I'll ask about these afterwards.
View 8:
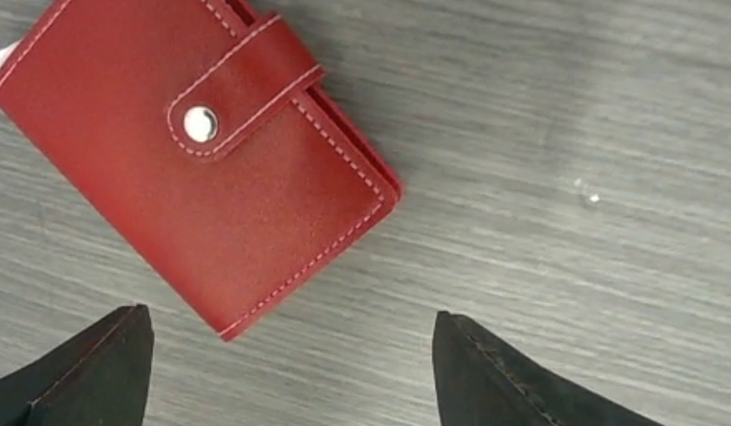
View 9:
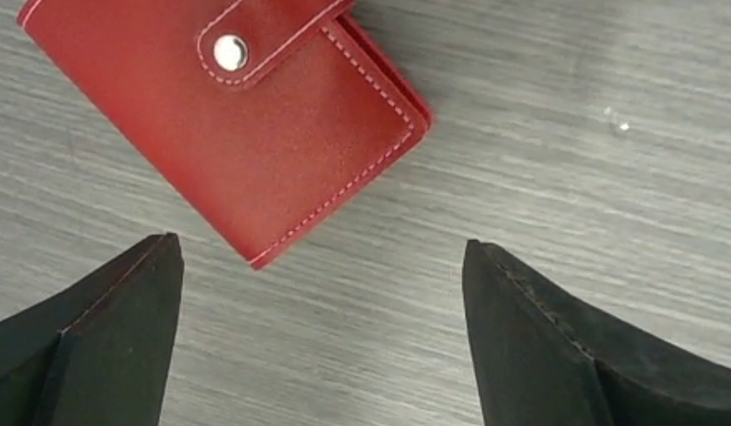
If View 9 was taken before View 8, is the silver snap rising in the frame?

no

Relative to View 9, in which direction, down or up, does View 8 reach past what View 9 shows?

up

